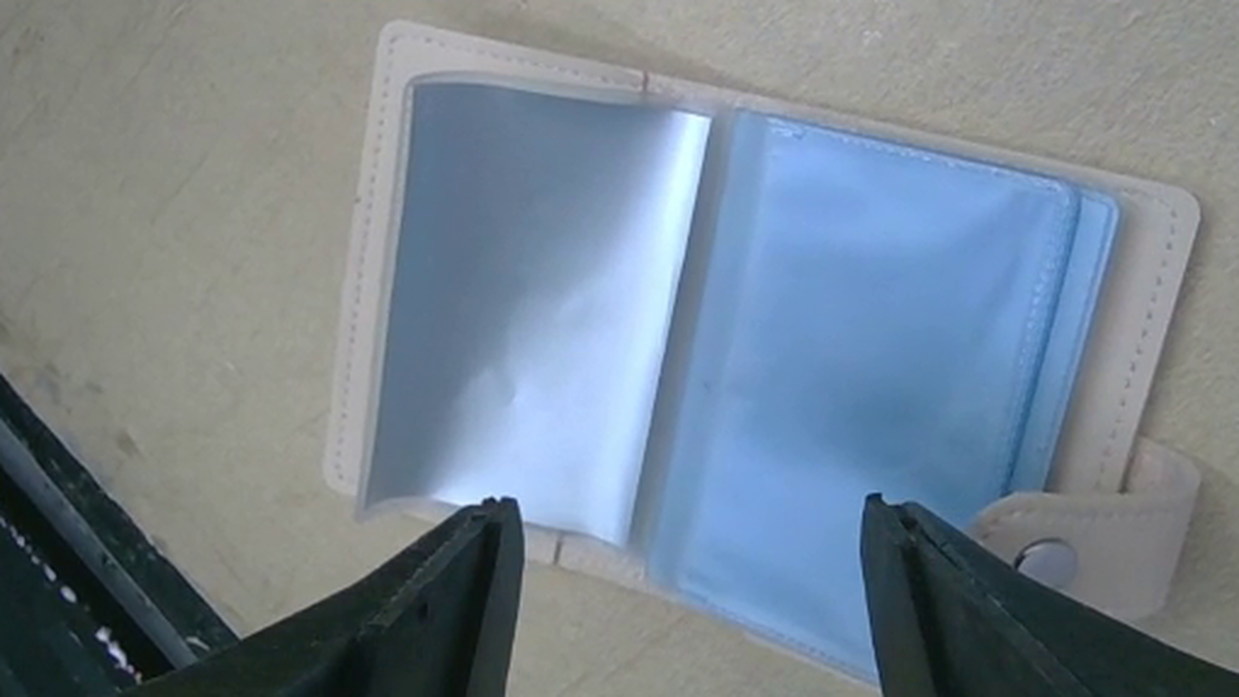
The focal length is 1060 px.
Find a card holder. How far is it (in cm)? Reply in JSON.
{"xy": [963, 297], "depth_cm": 18.0}
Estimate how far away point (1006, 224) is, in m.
0.175
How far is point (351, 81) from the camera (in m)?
0.245
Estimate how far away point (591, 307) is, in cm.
21.0
